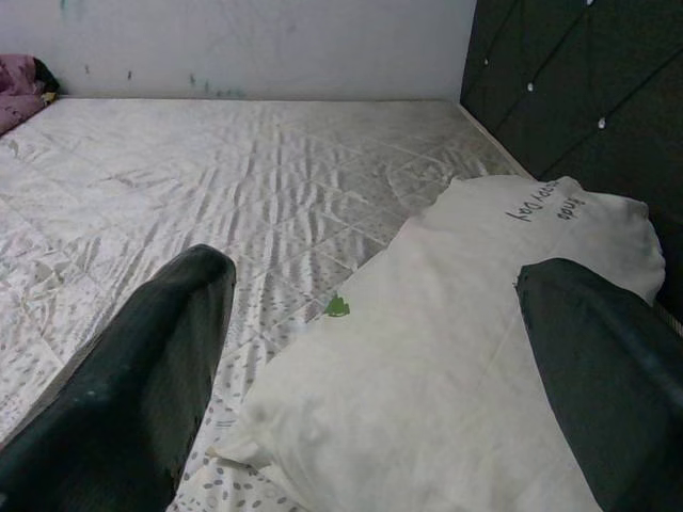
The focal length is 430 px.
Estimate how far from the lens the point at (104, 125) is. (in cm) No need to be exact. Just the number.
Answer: 114
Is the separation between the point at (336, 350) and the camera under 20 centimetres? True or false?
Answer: false
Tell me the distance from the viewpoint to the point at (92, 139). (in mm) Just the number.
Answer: 1067
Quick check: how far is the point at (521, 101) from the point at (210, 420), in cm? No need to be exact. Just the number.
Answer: 94
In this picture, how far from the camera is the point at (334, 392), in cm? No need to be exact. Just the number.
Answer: 36
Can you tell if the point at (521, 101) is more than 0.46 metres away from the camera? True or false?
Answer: true
